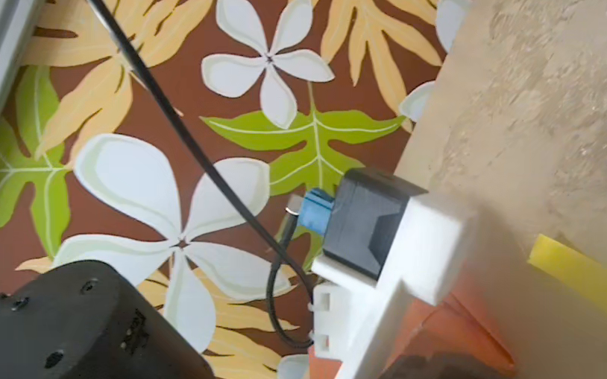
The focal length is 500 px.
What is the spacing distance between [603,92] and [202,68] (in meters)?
0.45

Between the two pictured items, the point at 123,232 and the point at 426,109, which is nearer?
the point at 426,109

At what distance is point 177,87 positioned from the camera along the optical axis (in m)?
0.63

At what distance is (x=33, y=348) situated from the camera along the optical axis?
0.576 feet

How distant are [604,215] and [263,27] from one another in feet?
1.52

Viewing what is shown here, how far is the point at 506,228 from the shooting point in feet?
1.17

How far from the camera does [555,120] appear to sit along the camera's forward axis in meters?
0.35

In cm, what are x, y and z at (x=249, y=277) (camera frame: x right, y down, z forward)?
(-6.4, 10.9, 67.3)

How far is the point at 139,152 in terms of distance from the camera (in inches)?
24.84

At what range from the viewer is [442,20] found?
67.0 centimetres

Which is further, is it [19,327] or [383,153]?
[383,153]

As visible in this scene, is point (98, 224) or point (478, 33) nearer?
point (478, 33)

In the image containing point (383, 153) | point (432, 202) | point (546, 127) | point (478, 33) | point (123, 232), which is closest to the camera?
point (432, 202)

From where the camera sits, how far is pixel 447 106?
546 mm

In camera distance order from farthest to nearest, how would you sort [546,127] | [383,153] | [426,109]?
[383,153], [426,109], [546,127]

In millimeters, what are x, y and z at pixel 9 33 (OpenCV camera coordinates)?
(-264, -130, 567)

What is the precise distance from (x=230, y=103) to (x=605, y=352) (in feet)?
1.65

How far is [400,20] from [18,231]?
1.621ft

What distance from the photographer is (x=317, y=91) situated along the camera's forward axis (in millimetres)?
657

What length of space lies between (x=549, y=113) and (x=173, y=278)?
47.7cm

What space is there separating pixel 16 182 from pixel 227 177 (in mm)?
209

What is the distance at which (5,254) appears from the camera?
621 millimetres

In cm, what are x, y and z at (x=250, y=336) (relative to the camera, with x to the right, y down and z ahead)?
(-6.6, 18.6, 68.4)
